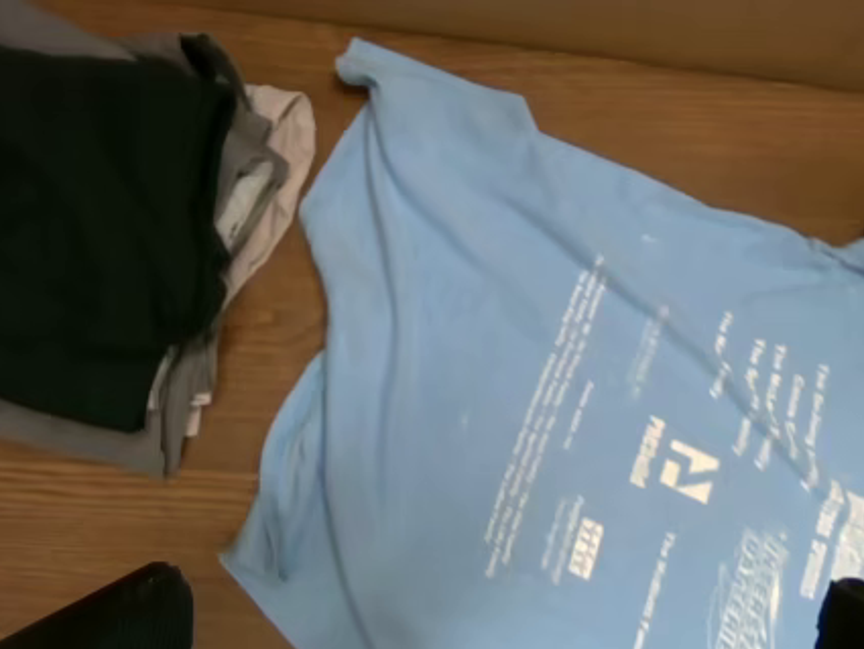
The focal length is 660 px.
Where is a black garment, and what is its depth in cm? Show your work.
Position in the image: (39, 159)
Edge pixels: (8, 398), (65, 57)
Span in pixels = sqrt((65 - 8)**2 + (398 - 57)**2) = 346 px
Physical span ~ 20.2 cm
Depth = focal length * physical span / span in pixels = 660 * 20.2 / 346 = 38.5 cm
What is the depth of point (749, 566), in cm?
50.8
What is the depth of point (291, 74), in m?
0.539
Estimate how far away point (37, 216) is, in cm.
35.8
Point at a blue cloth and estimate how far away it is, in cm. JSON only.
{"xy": [653, 414], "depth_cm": 52.2}
